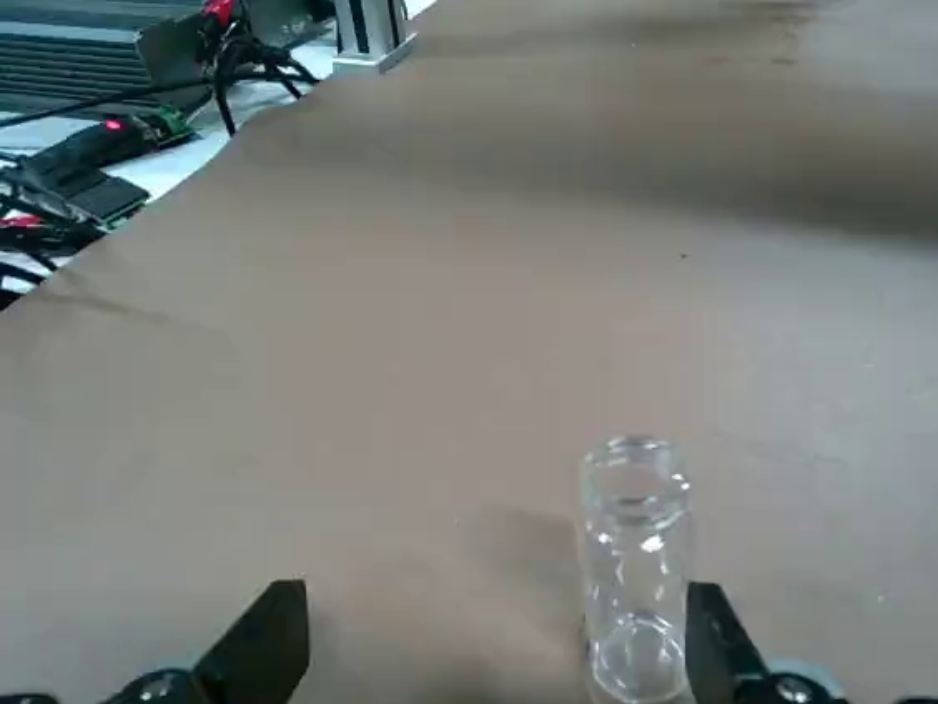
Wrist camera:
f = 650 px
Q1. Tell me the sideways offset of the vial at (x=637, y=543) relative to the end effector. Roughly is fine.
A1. Right 4 cm.

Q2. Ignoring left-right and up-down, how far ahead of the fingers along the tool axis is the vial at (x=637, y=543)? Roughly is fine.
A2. 4 cm.

